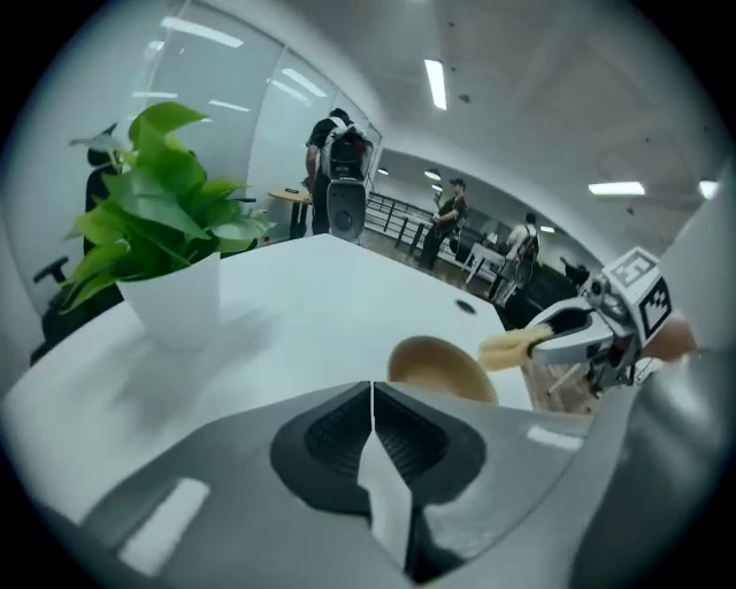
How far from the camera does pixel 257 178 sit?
1.40 meters

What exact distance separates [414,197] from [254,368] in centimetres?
423.8

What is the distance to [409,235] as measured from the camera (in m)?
3.74

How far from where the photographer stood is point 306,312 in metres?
0.23

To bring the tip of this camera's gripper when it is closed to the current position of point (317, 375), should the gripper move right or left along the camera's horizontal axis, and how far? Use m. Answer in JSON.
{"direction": "left", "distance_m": 0.060}

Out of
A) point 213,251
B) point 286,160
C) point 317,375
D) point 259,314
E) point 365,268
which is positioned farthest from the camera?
point 286,160

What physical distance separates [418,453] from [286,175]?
95.94 inches

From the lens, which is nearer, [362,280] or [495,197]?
[362,280]

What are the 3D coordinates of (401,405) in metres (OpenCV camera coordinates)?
(0.016, 0.055, 0.078)

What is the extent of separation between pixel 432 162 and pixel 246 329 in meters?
4.28

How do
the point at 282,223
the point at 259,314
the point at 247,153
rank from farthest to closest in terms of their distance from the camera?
the point at 282,223 → the point at 247,153 → the point at 259,314

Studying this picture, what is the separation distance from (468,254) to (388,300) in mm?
3983

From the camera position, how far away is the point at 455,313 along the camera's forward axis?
358mm

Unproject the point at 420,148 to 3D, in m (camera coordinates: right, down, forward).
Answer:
(1.066, -3.058, 2.898)

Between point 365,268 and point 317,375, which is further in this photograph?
point 365,268

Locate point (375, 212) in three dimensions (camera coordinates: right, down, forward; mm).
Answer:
(152, -1982, 3883)

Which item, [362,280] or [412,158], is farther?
[412,158]

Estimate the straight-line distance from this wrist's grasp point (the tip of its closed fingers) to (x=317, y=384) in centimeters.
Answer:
8.2

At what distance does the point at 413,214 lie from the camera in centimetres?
357.7

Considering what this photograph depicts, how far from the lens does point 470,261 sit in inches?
136.24

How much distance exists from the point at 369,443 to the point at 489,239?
400.4cm

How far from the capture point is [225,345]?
152 mm

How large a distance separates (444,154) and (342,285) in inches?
161.14

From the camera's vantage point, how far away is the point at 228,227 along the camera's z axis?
121 millimetres

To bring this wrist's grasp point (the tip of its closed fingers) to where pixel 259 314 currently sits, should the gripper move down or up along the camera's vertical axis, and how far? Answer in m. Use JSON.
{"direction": "up", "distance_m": 0.028}

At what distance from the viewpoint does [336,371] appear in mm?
175

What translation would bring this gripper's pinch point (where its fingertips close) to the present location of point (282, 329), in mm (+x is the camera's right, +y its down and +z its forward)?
(-114, -12, 87)
